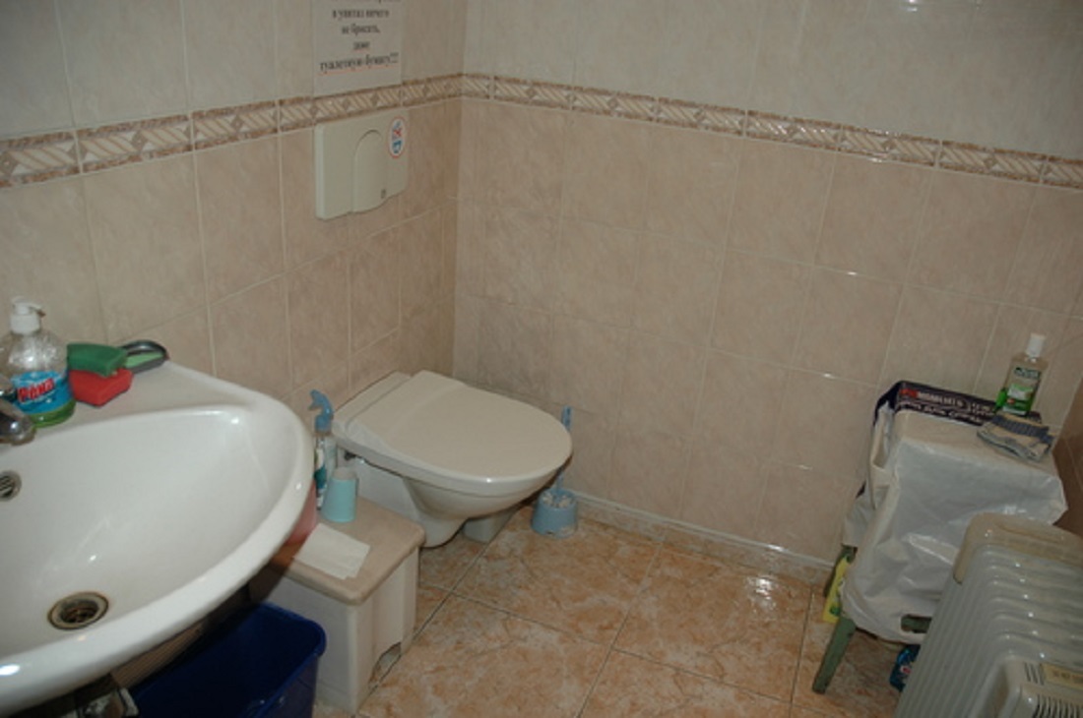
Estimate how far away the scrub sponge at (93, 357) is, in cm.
104.9
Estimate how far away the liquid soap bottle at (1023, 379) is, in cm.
166.4
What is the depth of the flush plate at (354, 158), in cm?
164.6
